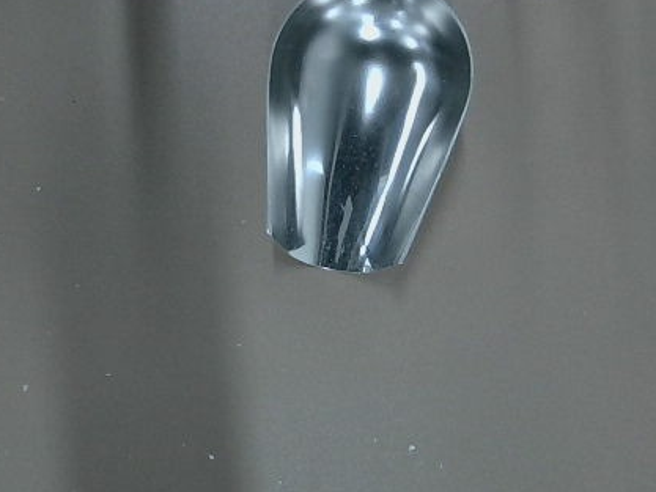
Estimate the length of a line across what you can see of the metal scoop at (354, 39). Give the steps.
Physical size ≈ 8.9 cm
Edges: (277, 39), (466, 39)
Apparent size = 466 − 277 = 189 px
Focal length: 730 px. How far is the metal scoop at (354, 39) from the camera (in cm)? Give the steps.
Distance from the camera = focal length × physical size ÷ apparent size = 730 × 8.9 ÷ 189 = 34.4 cm
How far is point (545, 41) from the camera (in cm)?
38.2
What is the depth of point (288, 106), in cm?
35.4
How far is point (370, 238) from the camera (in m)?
0.354
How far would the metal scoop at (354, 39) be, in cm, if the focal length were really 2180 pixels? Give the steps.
Distance from the camera = focal length × physical size ÷ apparent size = 2180 × 8.9 ÷ 189 = 102.7 cm
